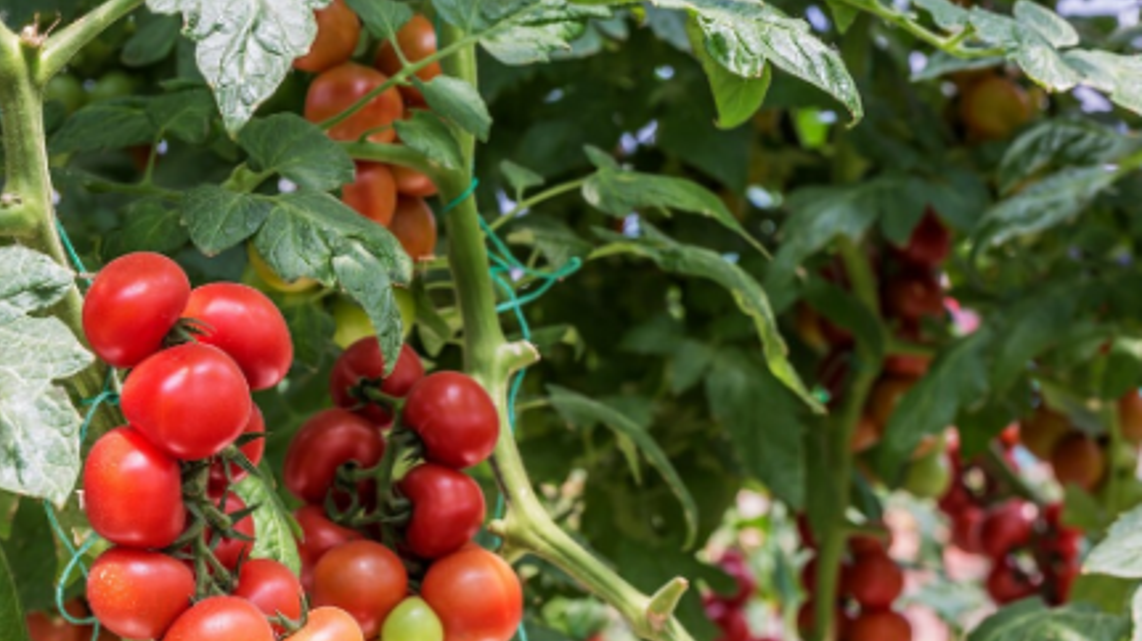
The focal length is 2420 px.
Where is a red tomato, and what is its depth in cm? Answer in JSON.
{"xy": [189, 401], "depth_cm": 78.5}
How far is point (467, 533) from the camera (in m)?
0.935
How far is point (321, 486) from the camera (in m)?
0.943
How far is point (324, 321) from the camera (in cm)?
103.5
